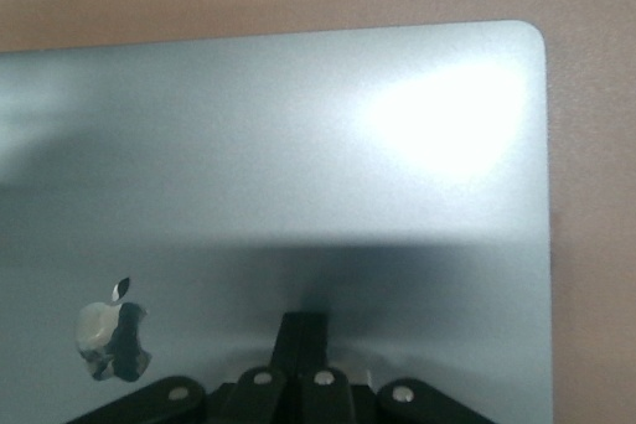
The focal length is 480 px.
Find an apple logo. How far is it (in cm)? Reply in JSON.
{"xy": [107, 329], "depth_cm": 16.8}
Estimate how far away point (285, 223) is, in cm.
15.9
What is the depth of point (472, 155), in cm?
15.2
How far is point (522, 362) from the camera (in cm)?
14.9
